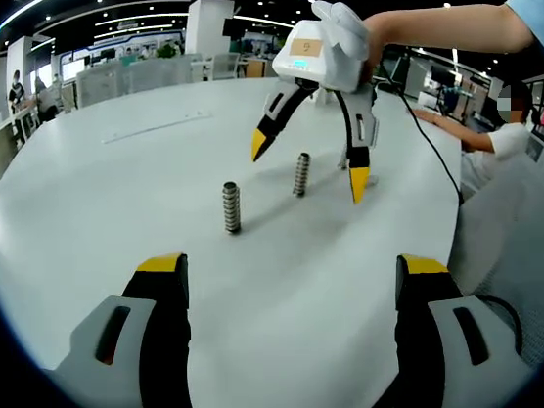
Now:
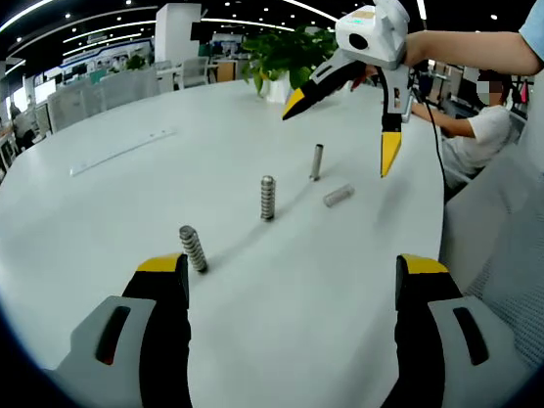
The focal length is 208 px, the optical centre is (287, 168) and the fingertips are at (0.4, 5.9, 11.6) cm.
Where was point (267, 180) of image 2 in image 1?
[304, 157]
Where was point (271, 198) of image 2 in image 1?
[305, 174]
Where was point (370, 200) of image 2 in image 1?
[389, 196]
